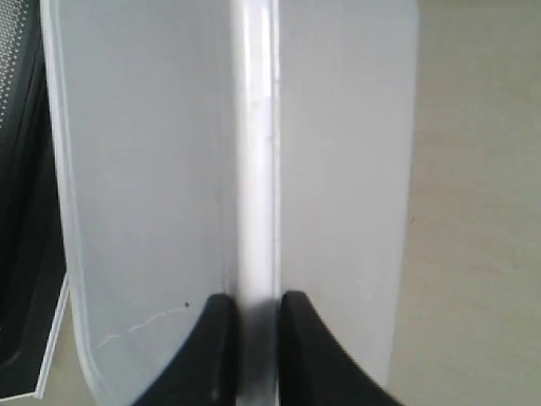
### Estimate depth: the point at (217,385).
0.082 metres

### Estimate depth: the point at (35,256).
0.382 metres

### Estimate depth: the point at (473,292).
0.235 metres

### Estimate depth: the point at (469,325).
0.235 metres

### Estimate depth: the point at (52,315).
0.403 metres

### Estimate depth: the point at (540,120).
0.229 metres

